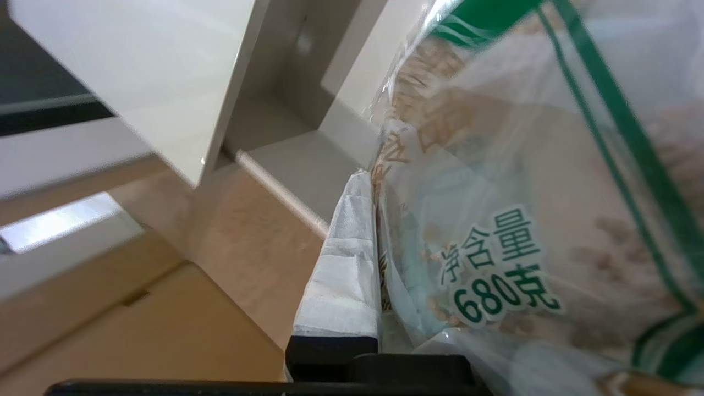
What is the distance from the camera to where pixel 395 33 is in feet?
1.460

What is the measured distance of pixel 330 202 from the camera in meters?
0.459

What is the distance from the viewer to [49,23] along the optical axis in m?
0.454

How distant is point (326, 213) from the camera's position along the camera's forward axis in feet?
1.456

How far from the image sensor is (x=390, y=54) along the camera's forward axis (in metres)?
0.458

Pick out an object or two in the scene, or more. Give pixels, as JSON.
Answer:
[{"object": "bag", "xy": [522, 220]}]

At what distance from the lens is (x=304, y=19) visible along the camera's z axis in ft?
1.592
